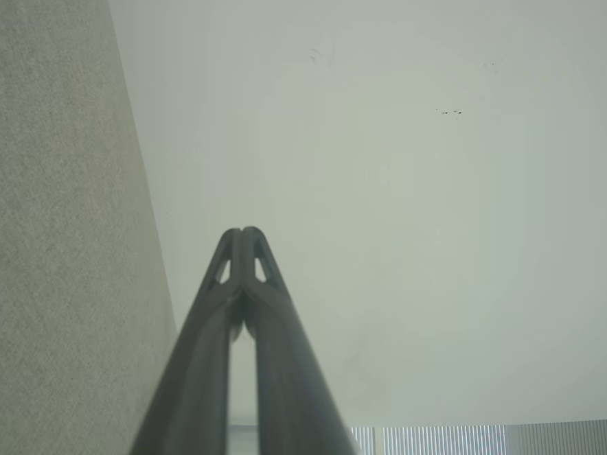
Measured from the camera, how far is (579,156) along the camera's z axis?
2.352 ft

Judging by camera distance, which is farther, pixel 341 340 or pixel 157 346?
pixel 341 340

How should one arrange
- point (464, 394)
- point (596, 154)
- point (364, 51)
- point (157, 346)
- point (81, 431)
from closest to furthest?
point (81, 431), point (157, 346), point (364, 51), point (596, 154), point (464, 394)

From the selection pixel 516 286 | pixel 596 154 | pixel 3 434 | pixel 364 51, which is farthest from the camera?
pixel 516 286

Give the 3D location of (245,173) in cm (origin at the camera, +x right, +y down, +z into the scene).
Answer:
(-11.3, -10.5, 64.1)

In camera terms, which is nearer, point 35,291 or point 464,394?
point 35,291

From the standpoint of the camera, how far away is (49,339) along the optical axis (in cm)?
19.8

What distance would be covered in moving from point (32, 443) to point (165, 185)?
19.91 inches

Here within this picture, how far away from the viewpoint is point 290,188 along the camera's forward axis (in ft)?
2.214

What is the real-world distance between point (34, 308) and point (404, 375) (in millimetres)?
1035

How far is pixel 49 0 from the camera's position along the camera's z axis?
0.636 feet

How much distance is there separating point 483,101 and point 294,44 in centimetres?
35.4

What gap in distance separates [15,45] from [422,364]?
110.2cm

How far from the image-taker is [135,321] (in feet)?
1.139

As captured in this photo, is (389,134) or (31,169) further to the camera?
(389,134)

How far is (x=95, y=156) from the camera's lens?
0.260 m

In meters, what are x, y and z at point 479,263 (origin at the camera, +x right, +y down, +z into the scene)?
(0.417, 0.085, 0.864)

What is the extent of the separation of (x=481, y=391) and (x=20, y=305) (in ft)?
3.991

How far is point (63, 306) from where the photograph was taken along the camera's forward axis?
21.3 centimetres

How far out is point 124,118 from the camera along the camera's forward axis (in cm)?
32.6

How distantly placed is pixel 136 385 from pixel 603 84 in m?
0.875

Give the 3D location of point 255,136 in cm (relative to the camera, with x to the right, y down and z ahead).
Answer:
(-8.8, -16.7, 60.2)

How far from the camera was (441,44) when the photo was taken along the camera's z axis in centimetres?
56.4
